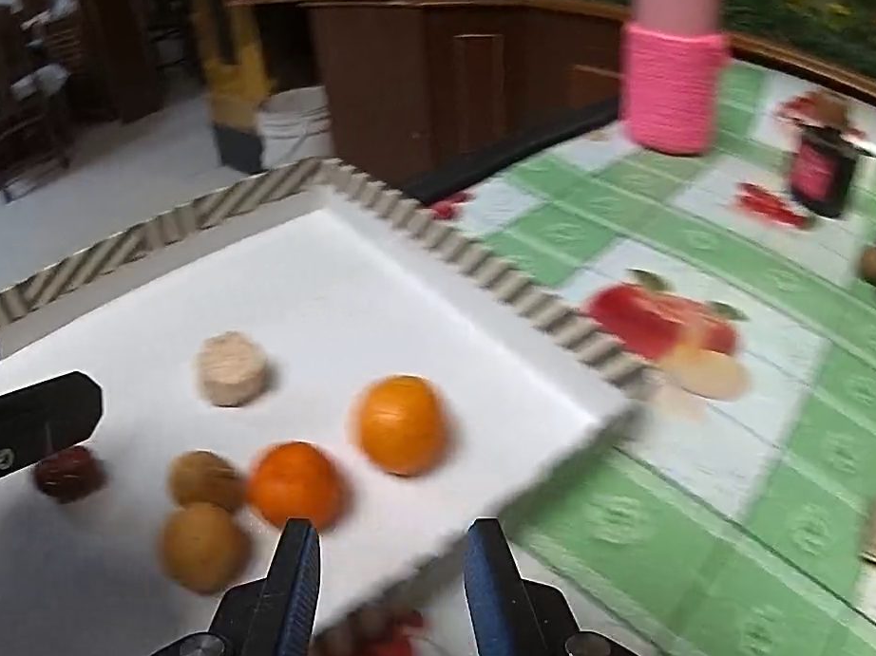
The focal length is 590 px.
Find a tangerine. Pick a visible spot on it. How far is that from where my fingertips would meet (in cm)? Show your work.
Where the fingertips would meet: at (387, 551), depth ≈ 12.9 cm
Tangerine: at (401, 416), depth ≈ 19.3 cm
Ahead = object depth - fingertip depth = 19.3 - 12.9 = 6.4 cm
Right of the fingertips ≈ 0.5 cm
Down from the fingertips ≈ -2.8 cm
Straight-line distance = sqrt(ahead^2 + right^2 + down^2) = sqrt(6.4^2 + 0.5^2 + (-2.8)^2) = 7.0 cm
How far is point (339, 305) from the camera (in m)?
0.28
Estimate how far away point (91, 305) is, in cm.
27.8
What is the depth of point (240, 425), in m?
0.23
